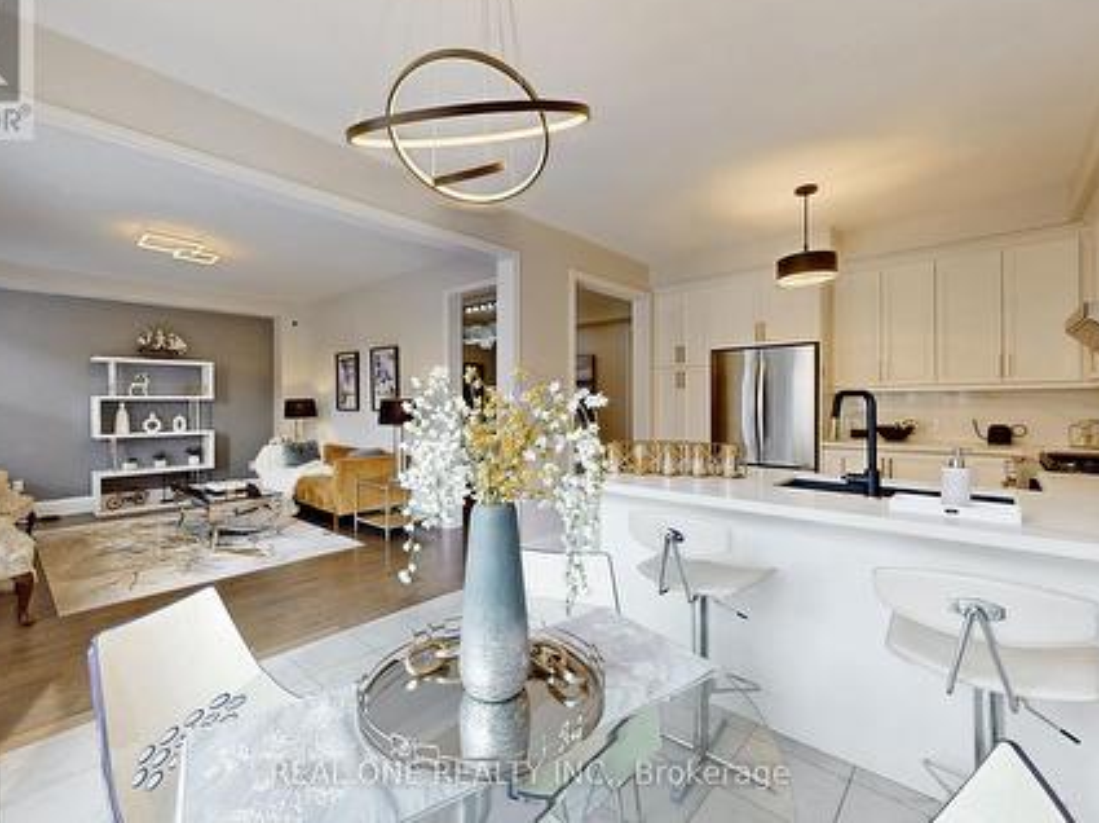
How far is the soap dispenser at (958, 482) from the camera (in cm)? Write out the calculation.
Edge pixels: (956, 448), (956, 509)
Actual span ≈ 19.6 cm
Span in pixels = 509 - 448 = 61 px
Focal length ≈ 520 px
Distance = focal length · actual span / span in pixels = 520 · 19.6 / 61 = 167.1 cm
